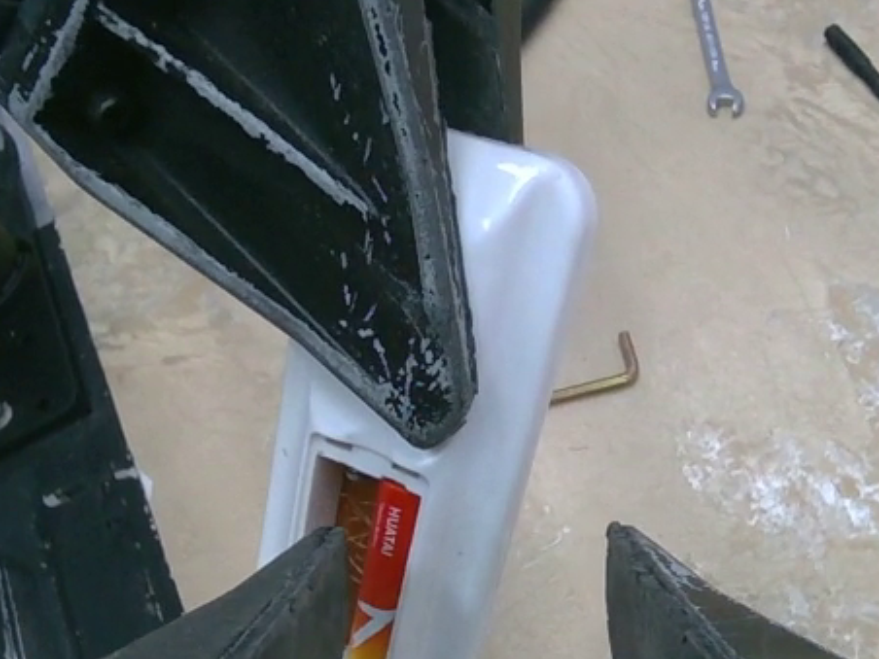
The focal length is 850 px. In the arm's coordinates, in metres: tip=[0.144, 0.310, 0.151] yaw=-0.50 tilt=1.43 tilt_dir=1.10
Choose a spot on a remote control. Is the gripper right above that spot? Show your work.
Remote control: pixel (512, 290)
Spot straight below the gripper: (473, 547)
Gap right in the image ≈ 0.013 m
Gap up in the image ≈ 0.026 m
Image right, in the arm's axes = (cos(yaw), sin(yaw)) = (cos(-0.50), sin(-0.50)) = (0.878, -0.479)
Image up, in the arm's axes = (-sin(yaw), cos(yaw)) = (0.479, 0.878)
Move = gap right × image right + gap up × image up = 0.013 × (0.878, -0.479) + 0.026 × (0.479, 0.878) = (0.024, 0.017) m
Target = tip + move = (0.144, 0.310) + (0.024, 0.017) = (0.168, 0.327) m
Length of the move = √(0.024² + 0.017²) = 0.029 m
Lined up (within 0.02 m)? 0.029 ≥ 0.02, so no
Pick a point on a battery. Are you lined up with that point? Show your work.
Battery: pixel (382, 560)
Spot straight below the gripper: (473, 547)
Gap right in the image ≈ -0.018 m
Gap up in the image ≈ 0.000 m
Image right, in the arm's axes = (cos(yaw), sin(yaw)) = (cos(-0.50), sin(-0.50)) = (0.878, -0.479)
Image up, in the arm's axes = (-sin(yaw), cos(yaw)) = (0.479, 0.878)
Move = gap right × image right + gap up × image up = -0.018 × (0.878, -0.479) + 0.000 × (0.479, 0.878) = (-0.016, 0.009) m
Target = tip + move = (0.144, 0.310) + (-0.016, 0.009) = (0.128, 0.319) m
Length of the move = √((-0.016)² + 0.009²) = 0.018 m
Lined up (within 0.02 m)? 0.018 < 0.02, so yes
